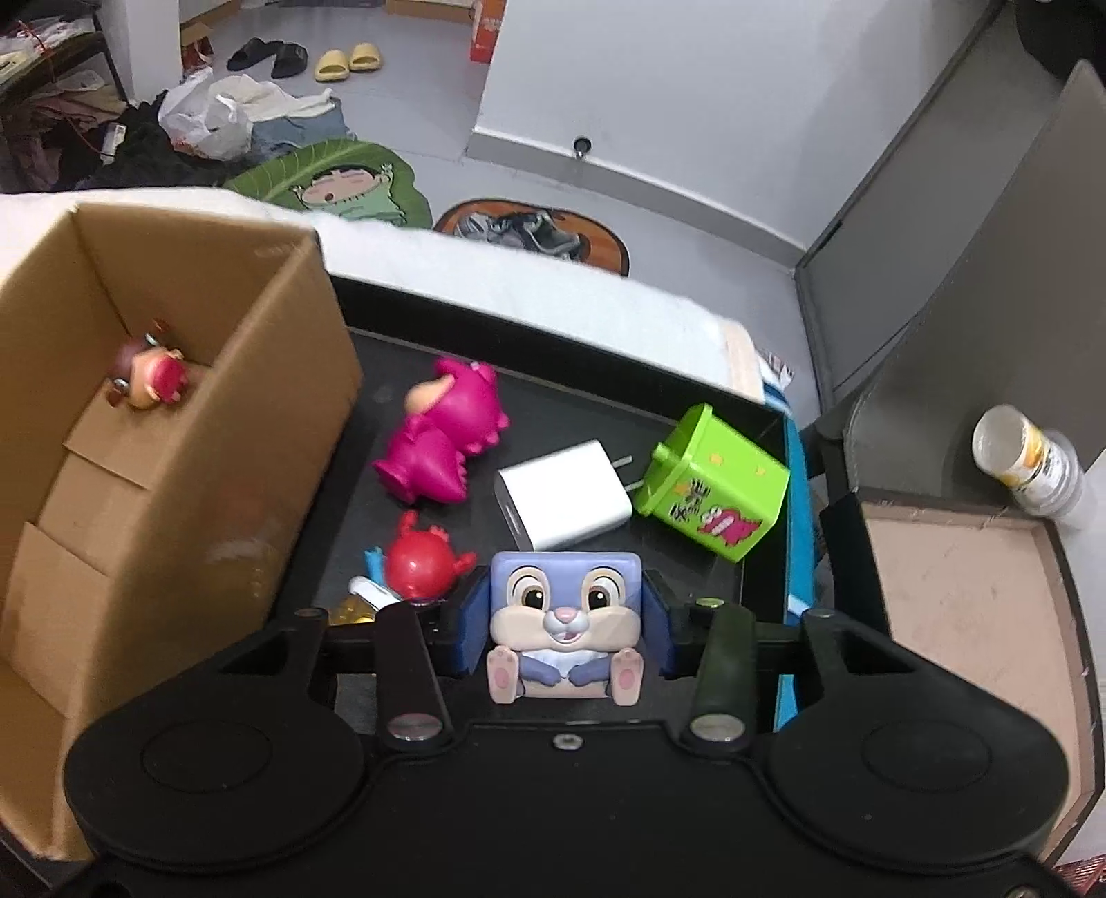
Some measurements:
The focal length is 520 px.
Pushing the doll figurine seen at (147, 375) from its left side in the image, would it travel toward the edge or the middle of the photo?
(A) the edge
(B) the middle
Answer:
(B)
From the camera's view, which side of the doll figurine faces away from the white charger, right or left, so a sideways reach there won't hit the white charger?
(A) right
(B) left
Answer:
(B)
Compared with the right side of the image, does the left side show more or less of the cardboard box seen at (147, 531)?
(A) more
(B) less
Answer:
(A)
